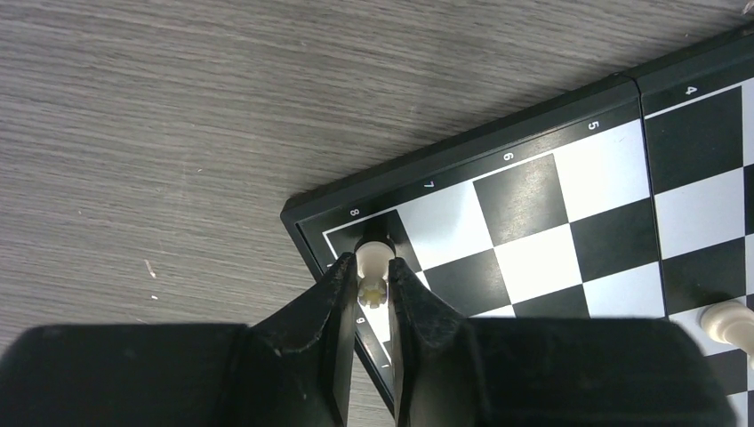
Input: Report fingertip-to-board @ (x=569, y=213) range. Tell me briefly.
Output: That's about 8.2 centimetres.
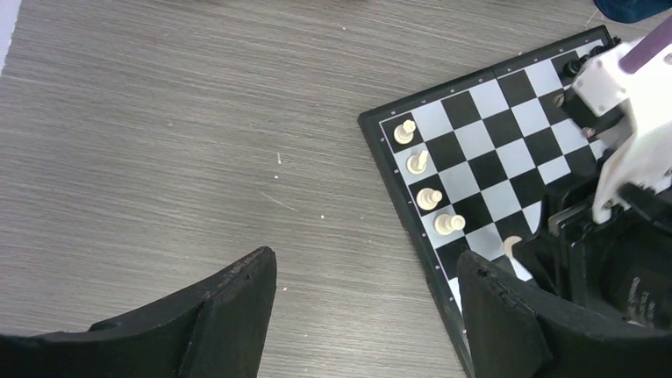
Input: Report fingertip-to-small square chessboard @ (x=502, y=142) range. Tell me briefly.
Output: That's about 26.5 centimetres.
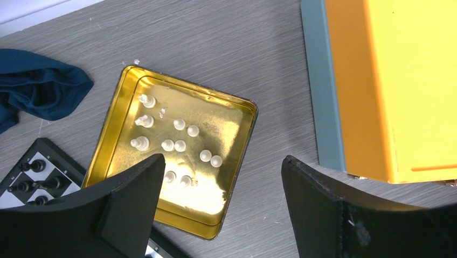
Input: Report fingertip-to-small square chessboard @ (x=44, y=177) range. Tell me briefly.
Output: That's about 29.1 centimetres.
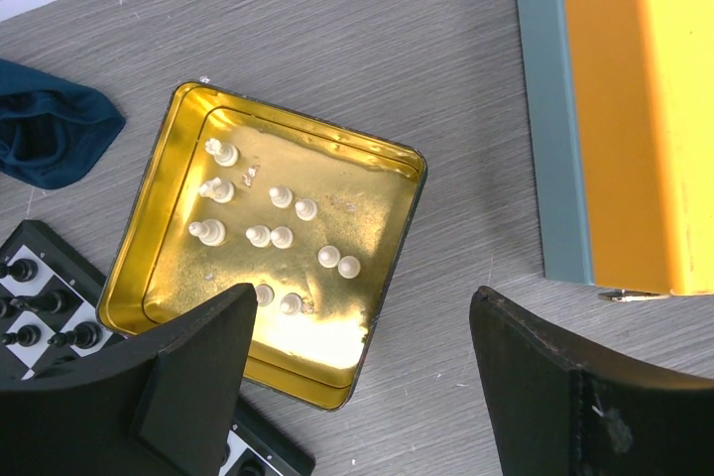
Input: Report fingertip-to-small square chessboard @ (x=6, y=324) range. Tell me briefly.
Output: That's about 31.2 centimetres.
